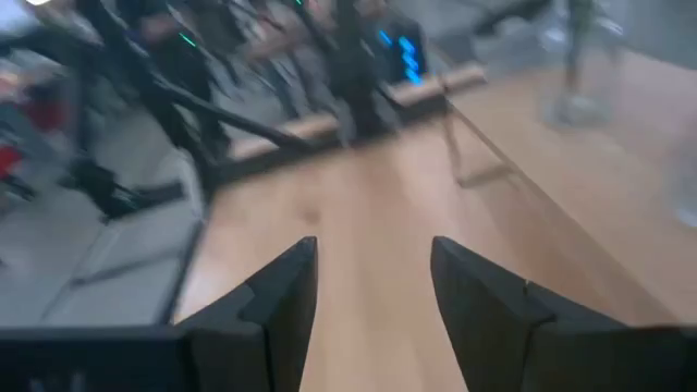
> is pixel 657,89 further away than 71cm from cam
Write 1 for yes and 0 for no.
0
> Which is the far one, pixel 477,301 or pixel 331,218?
pixel 331,218
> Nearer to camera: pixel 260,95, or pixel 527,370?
pixel 527,370
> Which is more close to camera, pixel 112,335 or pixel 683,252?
pixel 112,335
